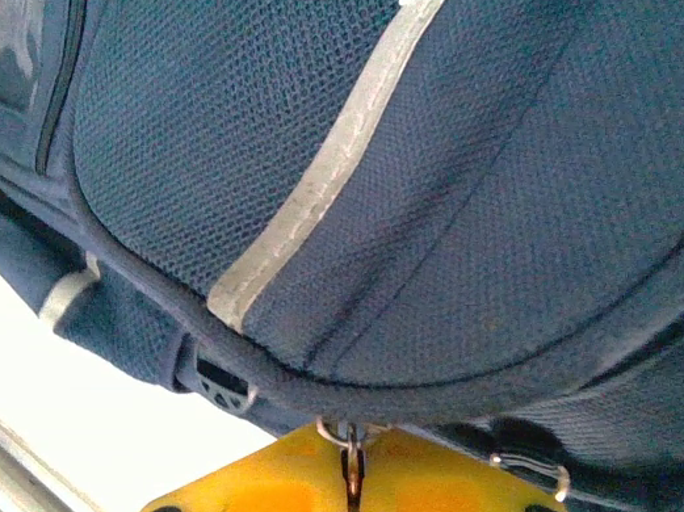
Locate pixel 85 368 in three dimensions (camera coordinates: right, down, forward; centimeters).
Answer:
(-13.6, 6.0, 27.3)

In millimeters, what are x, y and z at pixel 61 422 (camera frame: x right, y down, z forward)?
(-152, 90, 277)

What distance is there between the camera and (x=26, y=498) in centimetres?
28.5

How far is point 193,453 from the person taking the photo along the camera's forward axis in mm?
241

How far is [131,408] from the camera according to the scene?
0.258m

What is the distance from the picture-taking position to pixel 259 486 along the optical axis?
0.231 feet

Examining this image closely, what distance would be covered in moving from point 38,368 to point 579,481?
0.285 metres

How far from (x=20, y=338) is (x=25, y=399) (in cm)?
3.5

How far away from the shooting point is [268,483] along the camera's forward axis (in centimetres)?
7.1

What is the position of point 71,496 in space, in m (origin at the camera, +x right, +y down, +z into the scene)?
(-0.143, 0.128, 0.271)

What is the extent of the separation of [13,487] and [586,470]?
31.3cm

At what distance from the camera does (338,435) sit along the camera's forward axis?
0.083 meters

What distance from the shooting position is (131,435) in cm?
25.7

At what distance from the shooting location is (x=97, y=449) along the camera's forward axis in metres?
0.265

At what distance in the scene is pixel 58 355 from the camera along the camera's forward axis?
282 mm

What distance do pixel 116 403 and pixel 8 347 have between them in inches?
3.54
